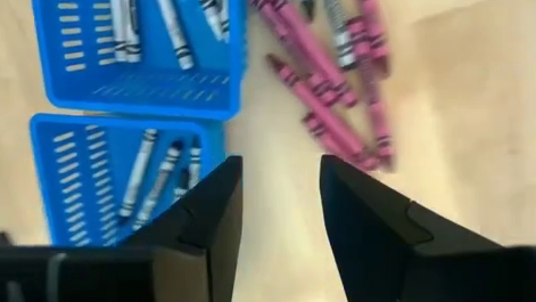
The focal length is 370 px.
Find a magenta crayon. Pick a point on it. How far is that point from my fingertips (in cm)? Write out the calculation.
Where the fingertips would meet: pixel (285, 168), depth ≈ 10.9 cm
Magenta crayon: pixel (341, 132), depth ≈ 21.5 cm
Ahead = object depth − fingertip depth = 21.5 − 10.9 = 10.6 cm
Right of the fingertips ≈ 4.3 cm
Down from the fingertips ≈ -0.3 cm
Straight-line distance = √(ahead² + right² + down²) = √(10.6² + 4.3² + (-0.3)²) = 11.4 cm
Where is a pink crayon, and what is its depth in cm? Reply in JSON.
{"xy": [287, 10], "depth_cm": 20.7}
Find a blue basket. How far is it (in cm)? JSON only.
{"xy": [91, 83], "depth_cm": 22.2}
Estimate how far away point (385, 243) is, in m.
0.07
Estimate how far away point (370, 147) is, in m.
0.22
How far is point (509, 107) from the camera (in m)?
0.19
